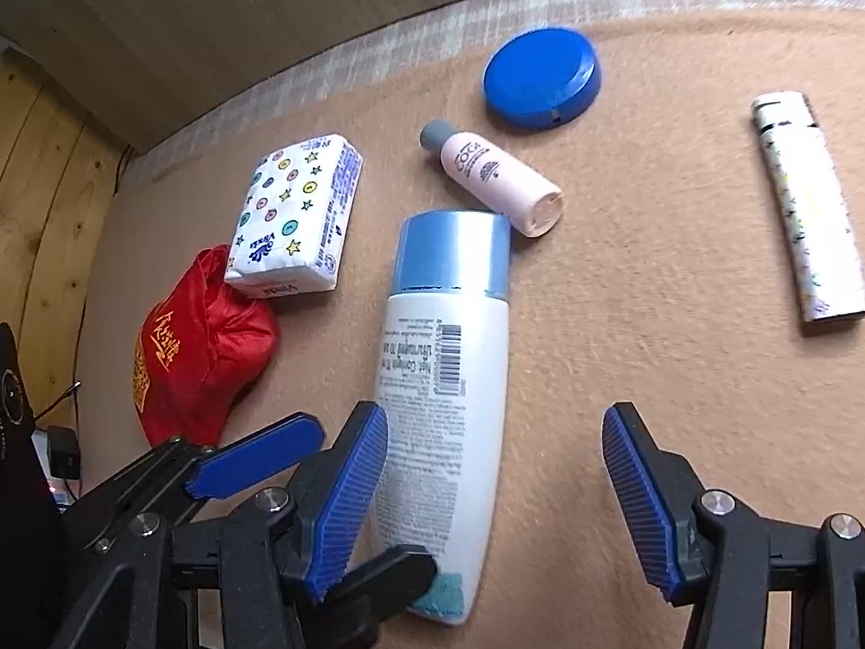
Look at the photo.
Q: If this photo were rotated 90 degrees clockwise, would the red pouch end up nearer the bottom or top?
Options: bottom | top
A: top
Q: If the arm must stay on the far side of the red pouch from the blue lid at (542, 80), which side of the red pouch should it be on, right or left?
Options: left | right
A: left
